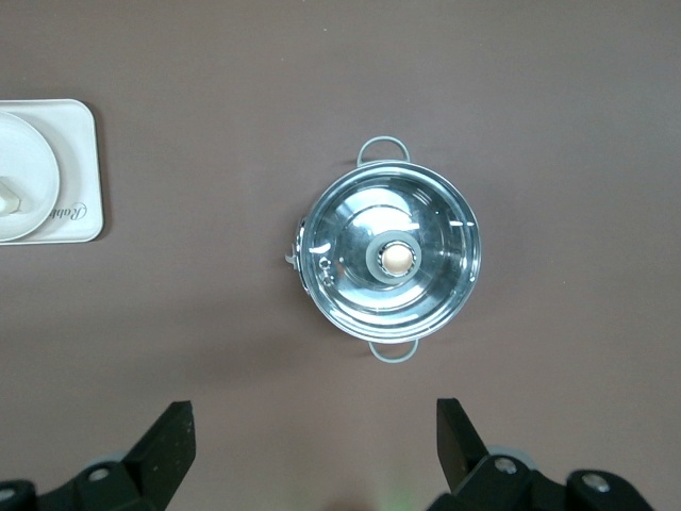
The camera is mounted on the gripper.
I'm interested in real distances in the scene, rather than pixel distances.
Please compute the straight-line distance between the point at column 192, row 143 and the point at column 198, row 127. No need to be exact.
approx 27 millimeters
Please report the distance between the lens and the point at column 414, row 305. No need to be exact.
609 millimeters from the camera.
Can you tell if the point at column 120, row 467 is closer to the camera than the point at column 268, row 470?
Yep.
Let me know the depth of the point at column 198, row 127. No need to be exact.
That's 649 millimeters.
Depth to the point at column 192, row 143, please. No need to be exact.
Close to 651 millimeters.
